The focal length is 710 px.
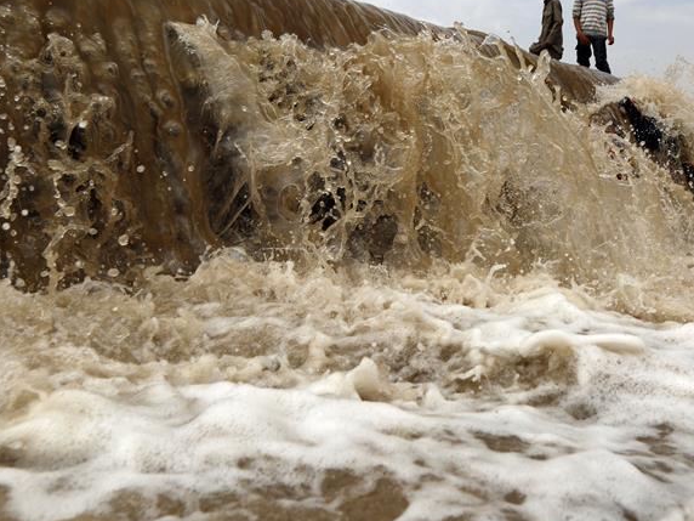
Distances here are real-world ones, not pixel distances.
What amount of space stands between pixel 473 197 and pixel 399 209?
46 centimetres

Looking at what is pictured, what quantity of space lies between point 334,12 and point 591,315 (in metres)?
3.27

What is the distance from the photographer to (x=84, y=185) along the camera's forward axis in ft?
10.6

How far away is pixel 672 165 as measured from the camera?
24.7 ft

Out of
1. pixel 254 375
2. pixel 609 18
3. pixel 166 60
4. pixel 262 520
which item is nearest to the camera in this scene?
pixel 262 520

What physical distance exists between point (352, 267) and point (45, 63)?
170 cm

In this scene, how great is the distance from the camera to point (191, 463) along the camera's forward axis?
1.67 m

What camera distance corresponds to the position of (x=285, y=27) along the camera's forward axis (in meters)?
4.66

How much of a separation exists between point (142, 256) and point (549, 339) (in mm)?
1895

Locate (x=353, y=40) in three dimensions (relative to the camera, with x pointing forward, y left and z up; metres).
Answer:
(5.21, -0.05, 1.63)

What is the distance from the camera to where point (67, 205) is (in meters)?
3.12

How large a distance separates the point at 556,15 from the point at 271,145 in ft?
21.1

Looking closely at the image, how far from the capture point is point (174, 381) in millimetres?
2216

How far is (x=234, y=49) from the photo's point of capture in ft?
13.2

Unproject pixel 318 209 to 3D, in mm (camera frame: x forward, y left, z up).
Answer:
(3850, 148, 277)

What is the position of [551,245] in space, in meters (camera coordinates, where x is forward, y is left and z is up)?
(4.08, -1.21, 0.09)

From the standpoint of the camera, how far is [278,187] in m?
3.72

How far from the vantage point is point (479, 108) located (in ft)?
13.7

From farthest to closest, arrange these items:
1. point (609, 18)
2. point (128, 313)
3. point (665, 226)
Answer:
point (609, 18), point (665, 226), point (128, 313)

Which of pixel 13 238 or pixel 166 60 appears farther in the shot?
pixel 166 60

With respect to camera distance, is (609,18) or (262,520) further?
(609,18)

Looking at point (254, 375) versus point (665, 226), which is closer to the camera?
point (254, 375)

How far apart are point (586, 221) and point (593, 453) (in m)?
2.69
